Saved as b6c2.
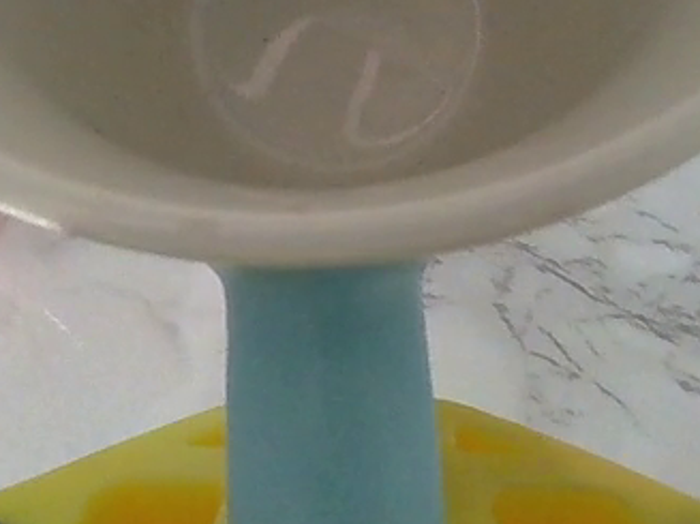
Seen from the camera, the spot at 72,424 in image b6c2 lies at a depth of 20.1 cm.
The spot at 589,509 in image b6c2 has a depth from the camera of 7.2 cm.
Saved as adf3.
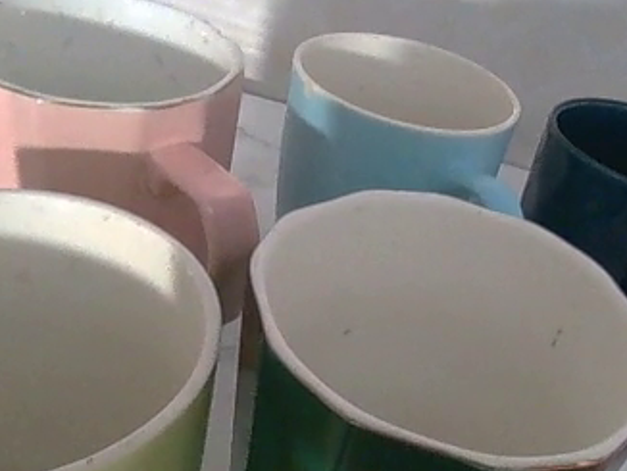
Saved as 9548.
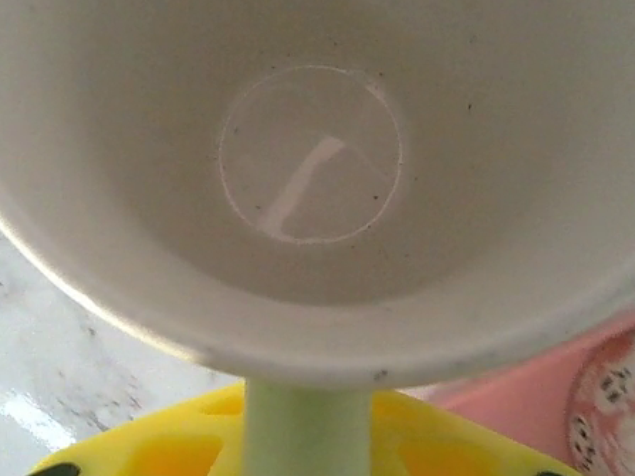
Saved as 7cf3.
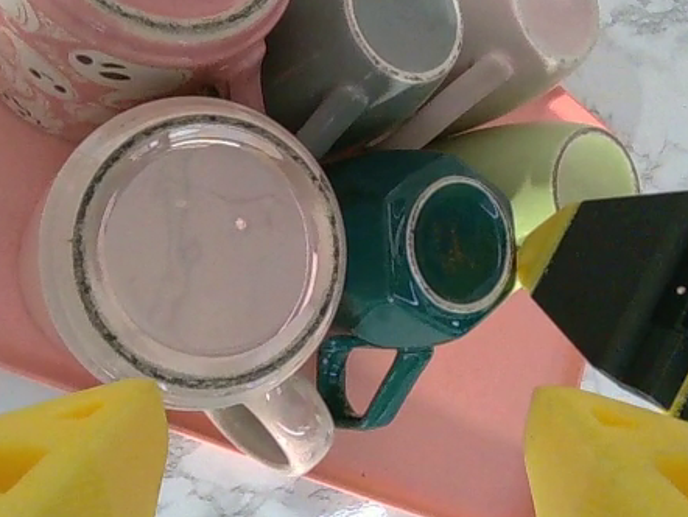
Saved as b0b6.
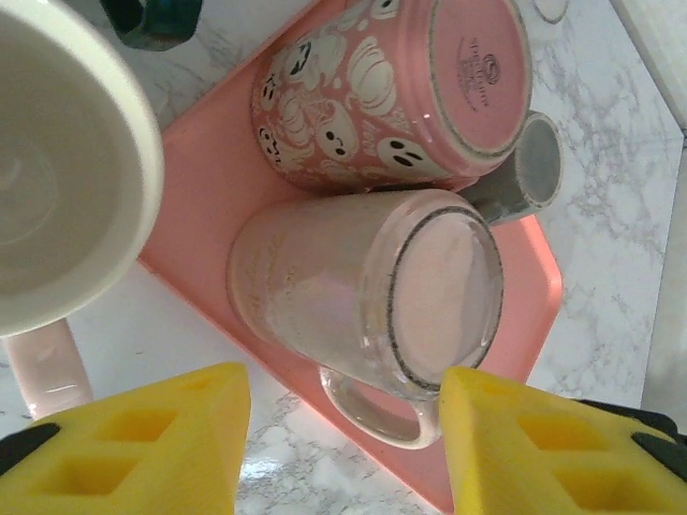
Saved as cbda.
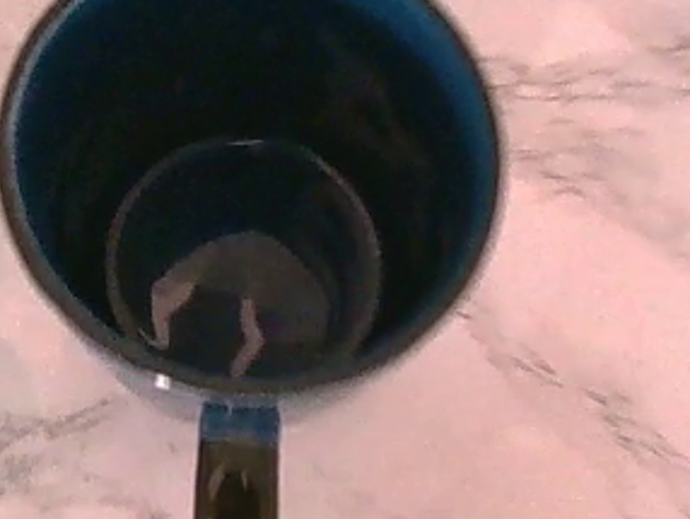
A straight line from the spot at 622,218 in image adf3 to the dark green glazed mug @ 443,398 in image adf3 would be 13.0 cm long.
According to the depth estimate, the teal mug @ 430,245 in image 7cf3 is 20.1 cm from the camera.
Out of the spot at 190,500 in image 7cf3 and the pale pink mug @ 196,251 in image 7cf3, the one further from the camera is the spot at 190,500 in image 7cf3.
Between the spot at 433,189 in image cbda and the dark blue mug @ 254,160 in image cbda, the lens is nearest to the spot at 433,189 in image cbda.
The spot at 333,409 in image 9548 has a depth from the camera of 6.1 cm.
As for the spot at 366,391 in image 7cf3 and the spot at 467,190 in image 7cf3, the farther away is the spot at 366,391 in image 7cf3.
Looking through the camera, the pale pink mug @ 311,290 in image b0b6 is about 16.9 cm away.
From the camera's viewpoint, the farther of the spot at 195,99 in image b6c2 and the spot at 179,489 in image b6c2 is the spot at 195,99 in image b6c2.
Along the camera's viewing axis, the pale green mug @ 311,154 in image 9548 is 14.3 cm out.
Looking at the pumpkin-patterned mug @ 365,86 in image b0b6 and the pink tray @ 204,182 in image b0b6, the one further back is the pink tray.
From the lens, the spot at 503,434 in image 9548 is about 22.9 cm away.
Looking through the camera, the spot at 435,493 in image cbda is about 24.0 cm away.
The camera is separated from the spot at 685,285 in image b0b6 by 75.0 cm.
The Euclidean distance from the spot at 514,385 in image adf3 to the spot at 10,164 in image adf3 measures 14.3 cm.
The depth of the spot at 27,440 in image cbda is 23.0 cm.
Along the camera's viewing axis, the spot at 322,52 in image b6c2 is 12.9 cm out.
